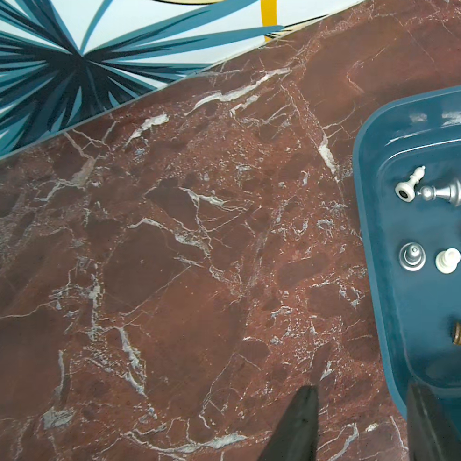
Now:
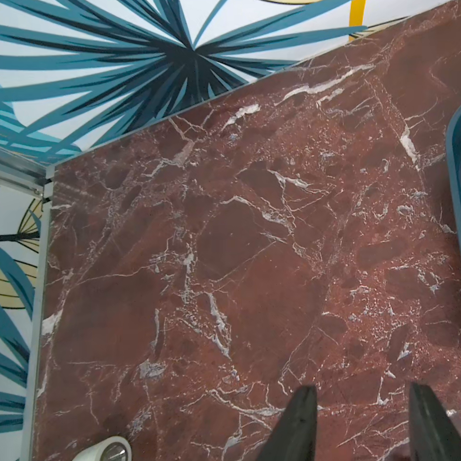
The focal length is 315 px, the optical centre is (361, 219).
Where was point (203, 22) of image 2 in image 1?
[88, 25]
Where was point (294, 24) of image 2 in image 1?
[199, 25]
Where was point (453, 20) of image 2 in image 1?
[369, 21]
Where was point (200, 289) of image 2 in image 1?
[109, 324]
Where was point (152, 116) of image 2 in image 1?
[46, 130]
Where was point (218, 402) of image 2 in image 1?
[135, 445]
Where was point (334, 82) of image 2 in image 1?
[248, 88]
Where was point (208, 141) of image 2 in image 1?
[111, 158]
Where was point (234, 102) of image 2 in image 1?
[139, 113]
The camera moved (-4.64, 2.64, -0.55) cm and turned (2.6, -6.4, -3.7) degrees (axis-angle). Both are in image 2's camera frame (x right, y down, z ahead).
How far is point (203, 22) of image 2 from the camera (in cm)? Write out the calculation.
In image 1: (88, 25)
Lens distortion: small, but non-square pixels can throw off triangulation
Depth by eye ≈ 35.6 cm
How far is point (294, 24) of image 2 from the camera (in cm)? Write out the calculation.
In image 1: (199, 25)
Lens distortion: small, but non-square pixels can throw off triangulation
Depth by eye ≈ 38.7 cm
